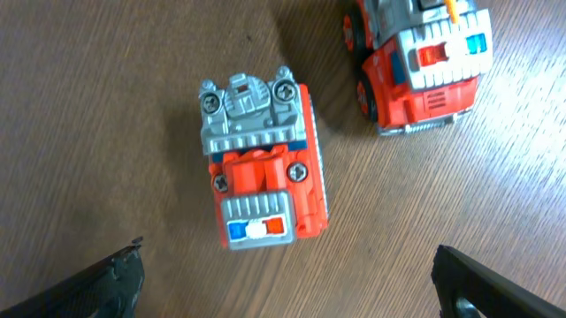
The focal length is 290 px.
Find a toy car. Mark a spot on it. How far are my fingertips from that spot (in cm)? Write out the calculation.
Where the fingertips would meet: pixel (279, 263), depth: about 9.5 cm
Toy car: pixel (258, 132), depth: about 14.6 cm
Ahead = object depth - fingertip depth = 14.6 - 9.5 = 5.1 cm
Right of the fingertips: about -1.1 cm
Down from the fingertips: about -4.8 cm
Distance = sqrt(ahead^2 + right^2 + down^2) = sqrt(5.1^2 + (-1.1)^2 + (-4.8)^2) = 7.1 cm
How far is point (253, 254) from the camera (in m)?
0.22
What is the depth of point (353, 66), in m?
0.20
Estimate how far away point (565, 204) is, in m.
0.19
